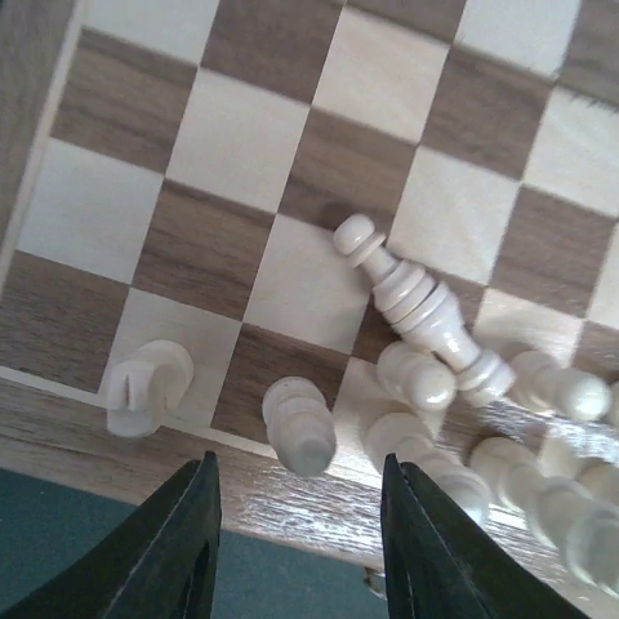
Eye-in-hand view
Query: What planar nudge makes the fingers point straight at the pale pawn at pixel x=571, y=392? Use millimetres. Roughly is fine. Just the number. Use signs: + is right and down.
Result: [+62, -4]
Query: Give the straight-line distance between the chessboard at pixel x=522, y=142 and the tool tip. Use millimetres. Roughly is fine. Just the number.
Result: 108
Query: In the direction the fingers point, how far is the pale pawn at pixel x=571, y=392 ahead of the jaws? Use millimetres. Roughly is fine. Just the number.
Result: 26
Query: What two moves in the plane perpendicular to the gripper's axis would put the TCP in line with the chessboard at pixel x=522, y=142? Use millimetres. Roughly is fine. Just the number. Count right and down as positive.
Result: [+59, -54]
